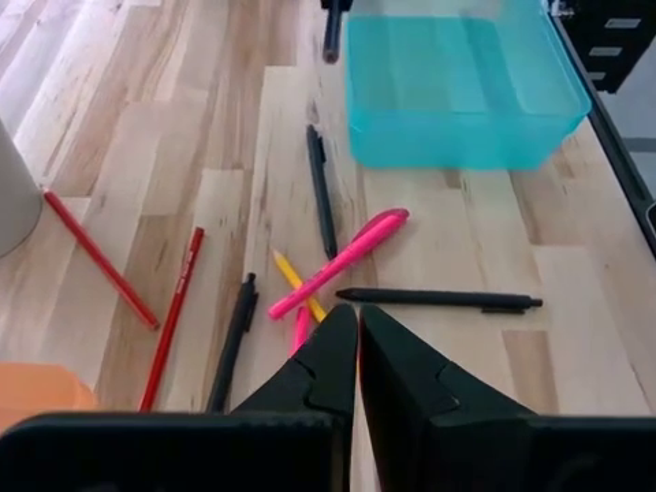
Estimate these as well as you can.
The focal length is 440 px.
measured distance the surface at (397, 268) to the surface at (438, 152) - 0.107 metres
depth to the surface at (383, 265) - 0.333 metres
distance from camera to the surface at (164, 60) - 0.461 metres
the surface at (525, 60) camera depth - 0.434 metres
depth diff the surface at (438, 152) - the surface at (217, 373) - 0.082 metres
distance between the surface at (525, 60) and the surface at (383, 265) - 0.268 metres
the surface at (354, 293) z distance from camera - 0.314 metres
the surface at (397, 268) z-depth - 0.332 metres
